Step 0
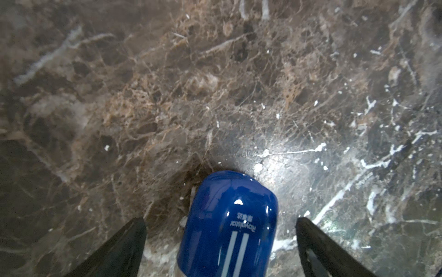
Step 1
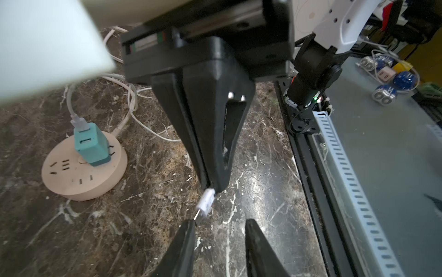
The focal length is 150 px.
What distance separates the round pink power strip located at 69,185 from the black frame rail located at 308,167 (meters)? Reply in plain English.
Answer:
Straight-line distance, the round pink power strip located at 69,185 to the black frame rail located at 308,167: 0.406 meters.
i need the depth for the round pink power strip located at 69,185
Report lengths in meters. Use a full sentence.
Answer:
The range from the camera to the round pink power strip located at 69,185 is 0.214 meters.
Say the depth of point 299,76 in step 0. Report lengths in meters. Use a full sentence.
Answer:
The z-distance from the camera to point 299,76 in step 0 is 0.120 meters.
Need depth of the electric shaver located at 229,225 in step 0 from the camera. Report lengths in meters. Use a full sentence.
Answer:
The depth of the electric shaver located at 229,225 in step 0 is 0.086 meters.
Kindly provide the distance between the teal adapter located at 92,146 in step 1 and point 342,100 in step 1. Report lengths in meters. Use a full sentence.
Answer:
The estimated distance from point 342,100 in step 1 to the teal adapter located at 92,146 in step 1 is 0.595 meters.
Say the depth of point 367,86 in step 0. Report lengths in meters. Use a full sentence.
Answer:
From where the picture was taken, point 367,86 in step 0 is about 0.132 meters away.
